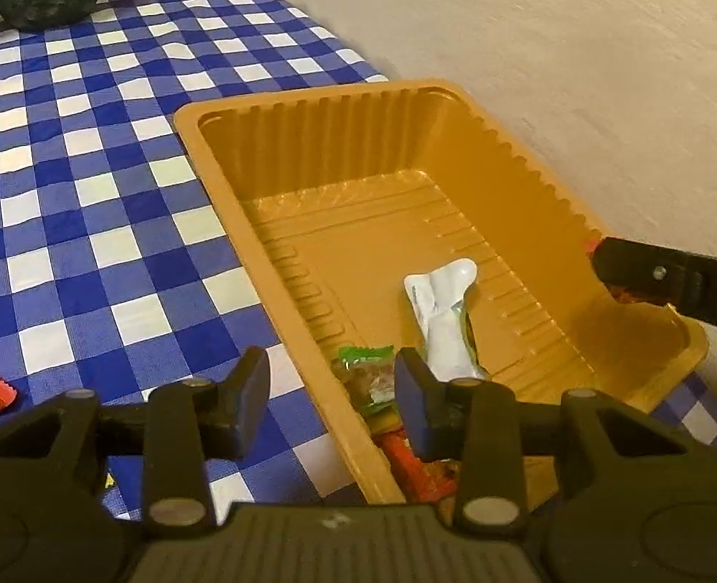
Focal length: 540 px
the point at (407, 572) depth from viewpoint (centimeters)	5.5
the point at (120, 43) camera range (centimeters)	44.4
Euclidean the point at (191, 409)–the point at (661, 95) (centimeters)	33.8
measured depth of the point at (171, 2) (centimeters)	51.5
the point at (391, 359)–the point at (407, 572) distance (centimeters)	22.1
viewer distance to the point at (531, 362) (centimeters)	31.0
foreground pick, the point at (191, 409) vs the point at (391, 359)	point at (191, 409)
